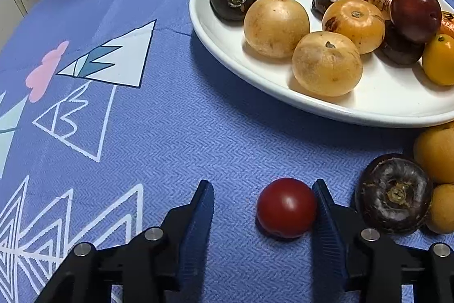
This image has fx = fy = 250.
If a robot asked for the item further right, in the camera's view, chose wrongly, which did it take, the dark wrinkled fruit @ (395, 190) or the small red tomato @ (285, 205)?
The small red tomato
If this photo were rotated 90 degrees counterclockwise, would the small red tomato @ (285, 205) be below or above the dark wrinkled fruit @ (395, 190)?
Below
